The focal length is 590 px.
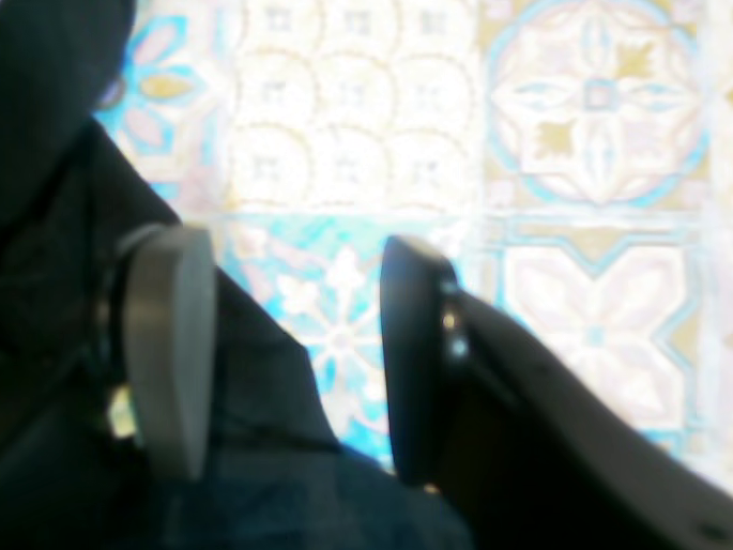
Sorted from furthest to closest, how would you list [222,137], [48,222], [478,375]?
[222,137] > [48,222] > [478,375]

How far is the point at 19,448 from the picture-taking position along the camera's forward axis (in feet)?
0.200

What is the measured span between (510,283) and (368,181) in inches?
2.46

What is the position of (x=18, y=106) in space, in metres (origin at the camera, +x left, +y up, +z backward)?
(0.118, 0.057, -0.187)

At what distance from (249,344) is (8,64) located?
0.126 meters

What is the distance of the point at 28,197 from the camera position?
17.1 cm

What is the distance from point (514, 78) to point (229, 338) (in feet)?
0.468

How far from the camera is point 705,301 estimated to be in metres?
0.230

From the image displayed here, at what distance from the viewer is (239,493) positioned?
0.167m

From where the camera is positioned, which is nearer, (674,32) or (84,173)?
(84,173)

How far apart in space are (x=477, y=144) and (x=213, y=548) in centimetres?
16.4

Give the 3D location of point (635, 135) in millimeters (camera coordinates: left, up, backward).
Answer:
(-98, 51, -236)

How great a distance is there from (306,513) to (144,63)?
0.164 meters

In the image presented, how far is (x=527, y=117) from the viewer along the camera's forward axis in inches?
9.04

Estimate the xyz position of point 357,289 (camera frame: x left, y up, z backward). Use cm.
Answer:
(0.4, -0.5, -20.8)

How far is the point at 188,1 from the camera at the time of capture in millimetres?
214

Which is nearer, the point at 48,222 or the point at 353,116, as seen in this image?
the point at 48,222

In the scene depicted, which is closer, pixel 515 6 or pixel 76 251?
pixel 76 251

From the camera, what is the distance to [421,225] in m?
0.216

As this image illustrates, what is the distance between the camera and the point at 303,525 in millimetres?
169

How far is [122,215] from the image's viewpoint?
0.184 m

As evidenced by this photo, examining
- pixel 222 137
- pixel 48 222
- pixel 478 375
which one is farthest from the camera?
pixel 222 137
